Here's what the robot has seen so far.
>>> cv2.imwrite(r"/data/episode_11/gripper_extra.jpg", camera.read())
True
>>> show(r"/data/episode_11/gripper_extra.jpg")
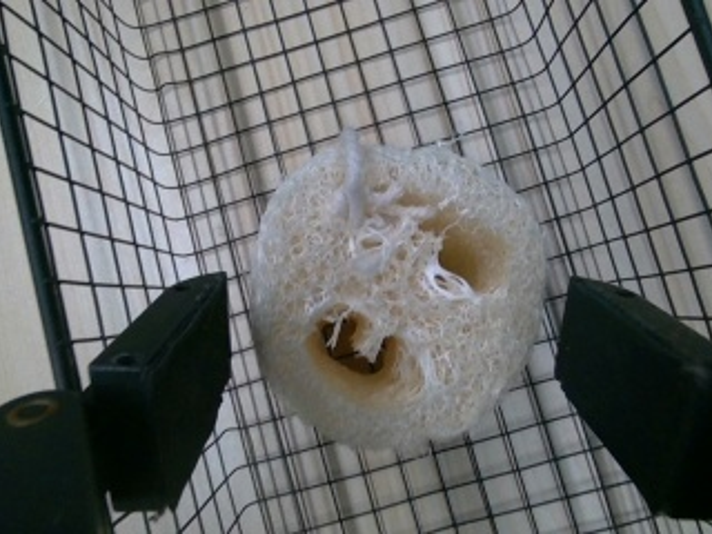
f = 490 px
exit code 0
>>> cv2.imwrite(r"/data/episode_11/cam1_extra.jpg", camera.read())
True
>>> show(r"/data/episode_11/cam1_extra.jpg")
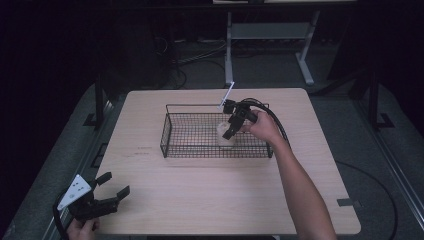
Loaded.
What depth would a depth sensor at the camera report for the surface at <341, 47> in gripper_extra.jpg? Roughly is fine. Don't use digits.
eighteen centimetres

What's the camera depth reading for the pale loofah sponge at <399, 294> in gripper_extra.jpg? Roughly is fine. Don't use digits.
nine centimetres

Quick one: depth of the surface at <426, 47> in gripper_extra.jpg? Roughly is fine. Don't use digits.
eighteen centimetres

